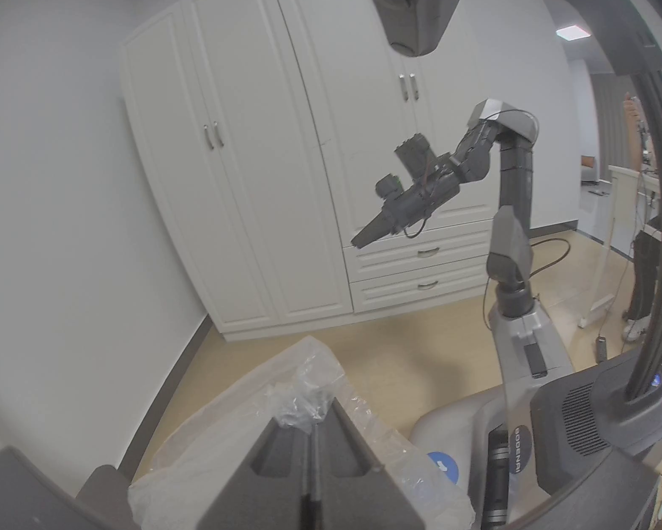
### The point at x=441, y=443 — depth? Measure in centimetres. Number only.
36.6

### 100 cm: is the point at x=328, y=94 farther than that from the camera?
No

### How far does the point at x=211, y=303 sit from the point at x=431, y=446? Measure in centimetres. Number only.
114.1

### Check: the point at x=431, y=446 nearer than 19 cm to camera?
No

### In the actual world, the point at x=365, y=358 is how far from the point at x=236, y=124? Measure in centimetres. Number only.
114.0

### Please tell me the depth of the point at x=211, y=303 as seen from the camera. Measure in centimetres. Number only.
107.2

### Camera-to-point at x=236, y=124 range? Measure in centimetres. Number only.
74.1

